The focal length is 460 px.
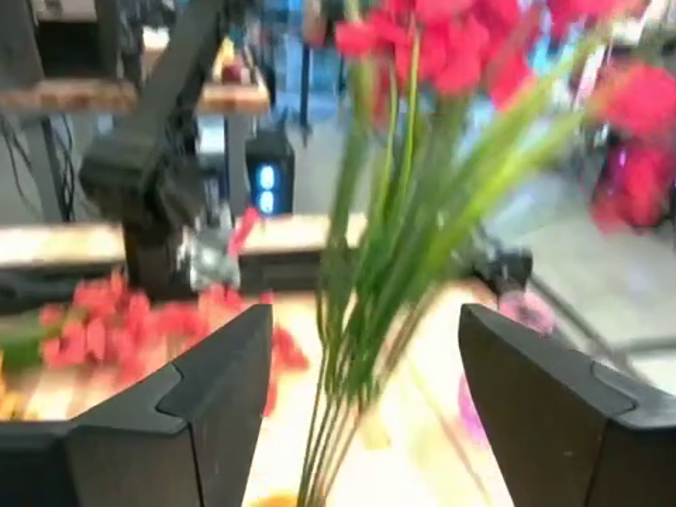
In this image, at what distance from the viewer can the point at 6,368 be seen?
36.3 cm

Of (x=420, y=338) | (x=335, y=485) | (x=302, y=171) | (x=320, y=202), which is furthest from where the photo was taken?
(x=302, y=171)

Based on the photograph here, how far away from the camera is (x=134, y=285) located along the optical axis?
0.45 m

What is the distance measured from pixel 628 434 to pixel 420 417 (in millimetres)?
330

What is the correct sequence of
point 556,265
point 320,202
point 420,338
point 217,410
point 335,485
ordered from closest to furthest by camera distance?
point 217,410 → point 335,485 → point 420,338 → point 556,265 → point 320,202

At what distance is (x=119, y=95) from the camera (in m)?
1.24

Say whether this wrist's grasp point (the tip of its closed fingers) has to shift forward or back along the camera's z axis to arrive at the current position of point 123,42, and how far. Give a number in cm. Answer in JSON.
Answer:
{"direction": "forward", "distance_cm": 8.7}

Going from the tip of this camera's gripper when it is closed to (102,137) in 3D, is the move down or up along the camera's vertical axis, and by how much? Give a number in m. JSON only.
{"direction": "up", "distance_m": 0.117}

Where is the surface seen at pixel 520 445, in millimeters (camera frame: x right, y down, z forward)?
(32, 34, 81)

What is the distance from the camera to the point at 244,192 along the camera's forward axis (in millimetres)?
1504

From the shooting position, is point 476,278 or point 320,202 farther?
point 320,202

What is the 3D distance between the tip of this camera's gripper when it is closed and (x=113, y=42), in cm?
17.4

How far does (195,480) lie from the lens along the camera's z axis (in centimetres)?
6.0

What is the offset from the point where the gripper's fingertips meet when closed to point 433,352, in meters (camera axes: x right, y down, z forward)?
(0.080, 0.076, 0.323)

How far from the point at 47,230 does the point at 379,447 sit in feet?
1.63

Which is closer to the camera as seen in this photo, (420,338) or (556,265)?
(420,338)

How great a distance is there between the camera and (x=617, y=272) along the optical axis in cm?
225.9

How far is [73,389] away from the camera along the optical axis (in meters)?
0.36

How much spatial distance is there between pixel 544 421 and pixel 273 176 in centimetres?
200.5

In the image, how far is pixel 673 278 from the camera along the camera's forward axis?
224.4 centimetres

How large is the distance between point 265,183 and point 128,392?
2.01 m

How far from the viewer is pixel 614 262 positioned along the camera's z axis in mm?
2342

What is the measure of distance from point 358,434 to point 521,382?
0.29 meters

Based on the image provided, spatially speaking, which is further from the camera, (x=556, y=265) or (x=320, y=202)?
(x=320, y=202)

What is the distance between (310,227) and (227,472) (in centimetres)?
56.9

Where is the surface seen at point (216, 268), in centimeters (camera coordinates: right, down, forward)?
(-12.8, 1.5, 47.8)

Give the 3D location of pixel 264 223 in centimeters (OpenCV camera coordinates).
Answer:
(-10.3, -4.3, 63.5)
